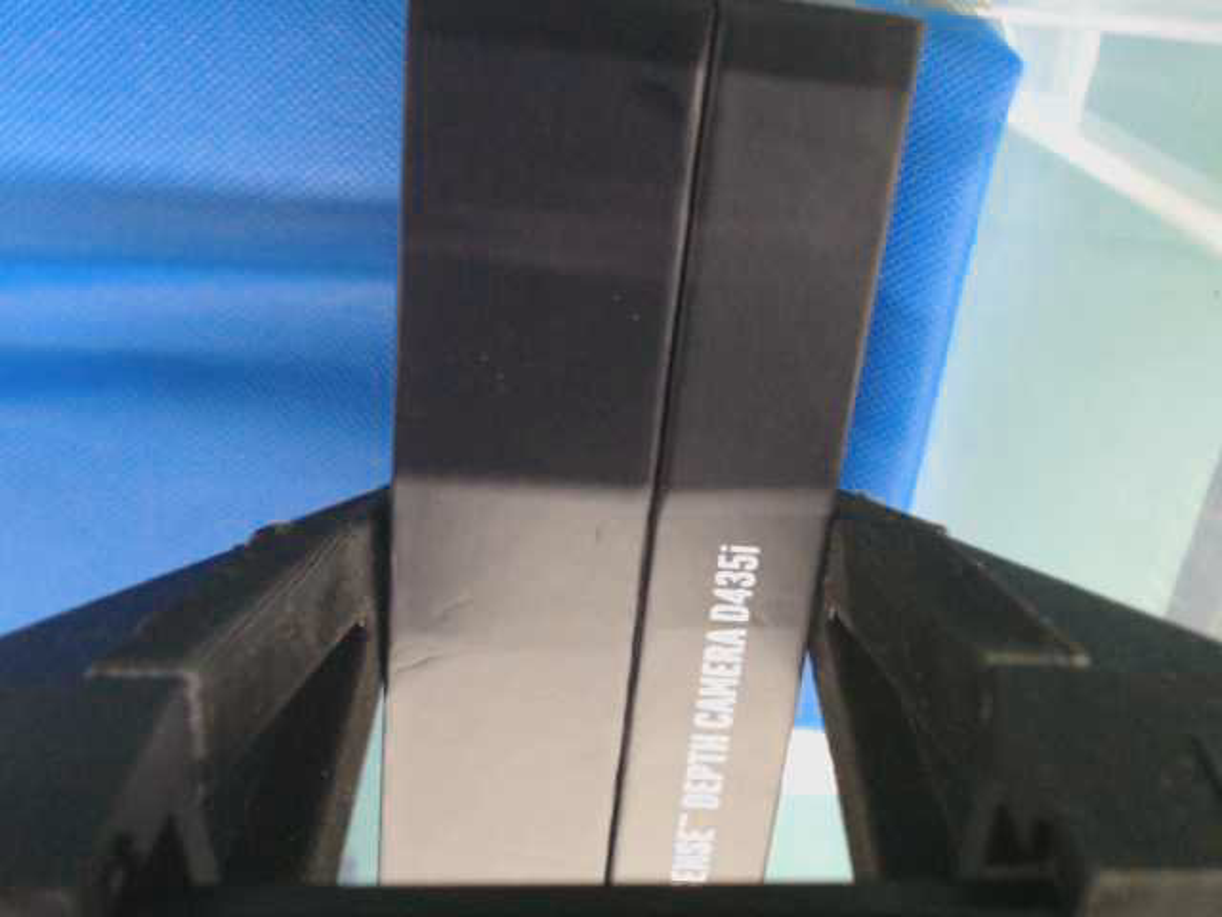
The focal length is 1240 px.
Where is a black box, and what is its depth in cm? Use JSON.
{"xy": [812, 81], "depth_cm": 12.4}
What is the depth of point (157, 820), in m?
0.089
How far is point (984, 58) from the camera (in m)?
0.188
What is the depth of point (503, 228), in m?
0.129
